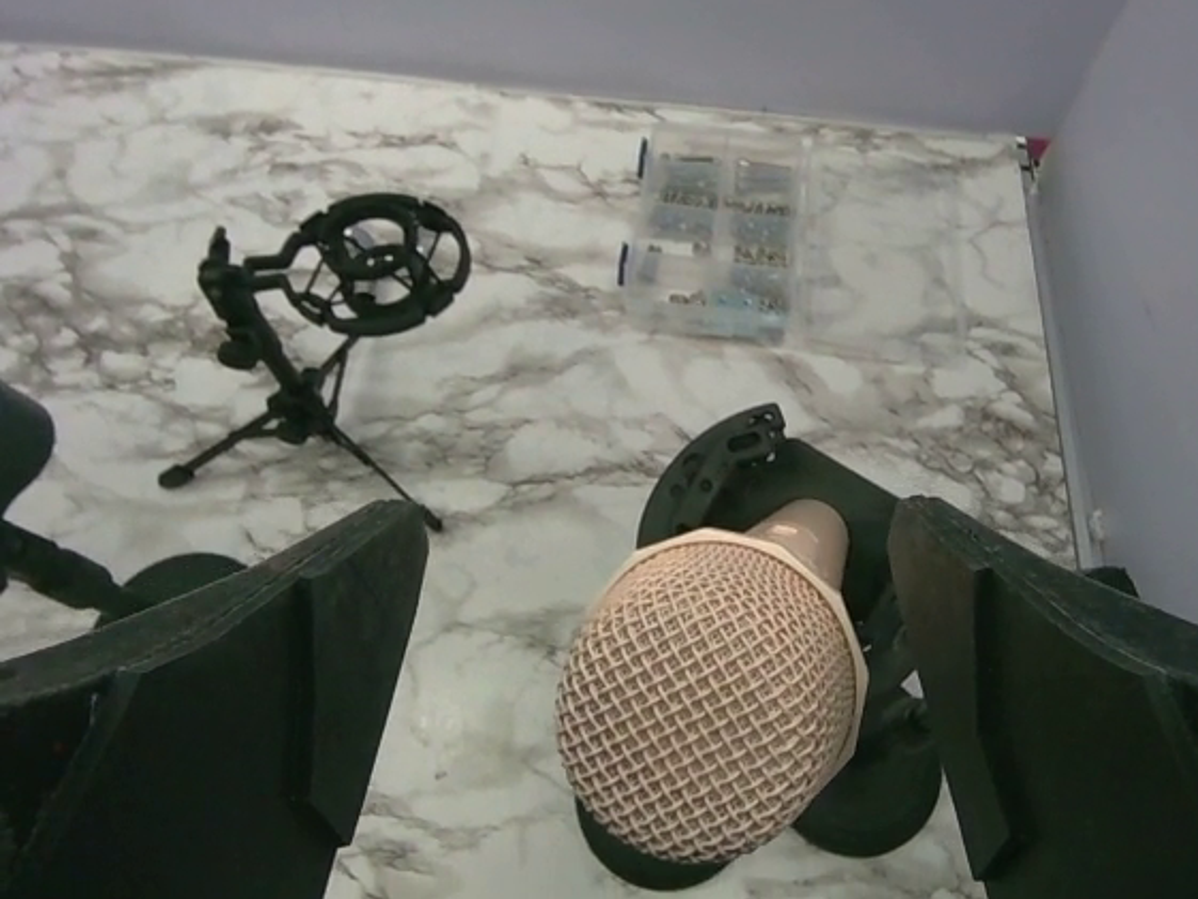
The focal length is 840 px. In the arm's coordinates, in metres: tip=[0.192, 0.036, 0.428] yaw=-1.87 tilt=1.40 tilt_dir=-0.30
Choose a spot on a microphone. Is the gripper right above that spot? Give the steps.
Microphone: at (710, 701)
Where the gripper would land: (646, 786)
Offset right in the picture ≈ 0.009 m
Offset up in the picture ≈ -0.035 m (measured parallel to the ground, though from here the point appears above the landing spot)
Picture right, in the arm's axes = (cos(yaw), sin(yaw)) = (cos(-1.87), sin(-1.87)) = (-0.295, -0.956)
Picture up, in the arm's axes = (-sin(yaw), cos(yaw)) = (0.956, -0.295)
Move = offset right × picture right + offset up × picture up = 0.009 × (-0.295, -0.956) + (-0.035) × (0.956, -0.295) = (-0.036, 0.002) m
Target = tip + move = (0.192, 0.036) + (-0.036, 0.002) = (0.156, 0.038) m
Distance to move = √((-0.036)² + 0.002²) = 0.036 m
Lined up (within 0.02 m)? 0.036 ≥ 0.02, so no
